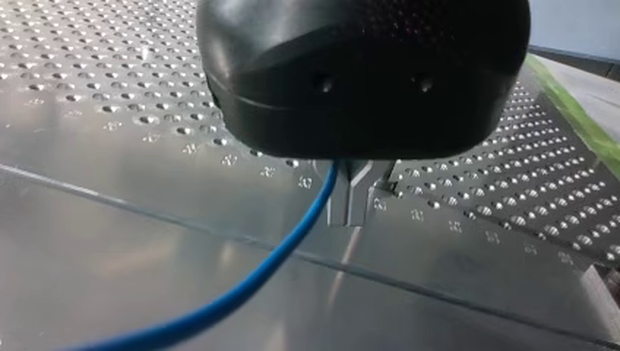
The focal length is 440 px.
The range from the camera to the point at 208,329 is 5.5 inches.
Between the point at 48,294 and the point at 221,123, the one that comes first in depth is the point at 48,294.
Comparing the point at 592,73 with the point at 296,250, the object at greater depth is the point at 592,73.
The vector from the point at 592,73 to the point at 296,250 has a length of 33.7 inches.
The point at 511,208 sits 10.3 inches from the camera.
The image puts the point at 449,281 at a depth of 7.5 inches.
